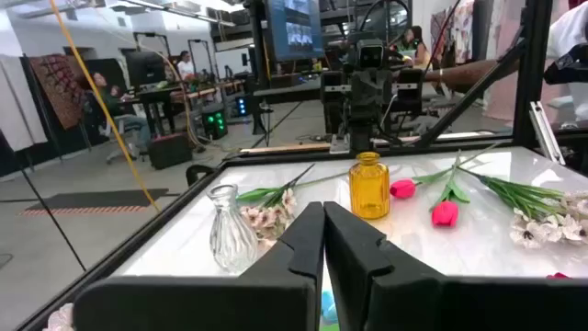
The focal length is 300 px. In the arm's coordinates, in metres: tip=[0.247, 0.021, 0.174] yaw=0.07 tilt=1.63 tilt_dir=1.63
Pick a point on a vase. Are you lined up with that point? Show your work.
Vase: at (233, 239)
Where the gripper would land, going straight down: below the image
Error right in the image ~ -0.101 m
Error up in the image ~ 0.216 m
Image right, in the arm's axes = (cos(yaw), sin(yaw)) = (cos(0.07), sin(0.07)) = (0.998, 0.070)
Image up, in the arm's axes = (-sin(yaw), cos(yaw)) = (-0.070, 0.998)
Move = error right * image right + error up * image up = -0.101 * (0.998, 0.070) + 0.216 * (-0.070, 0.998) = (-0.116, 0.208) m
New position = tip + move = (0.247, 0.021) + (-0.116, 0.208) = (0.131, 0.229) m
Length of the move = sqrt((-0.116)**2 + 0.208**2) = 0.238 m
Lined up (within 0.02 m)? 0.238 >= 0.02, so no
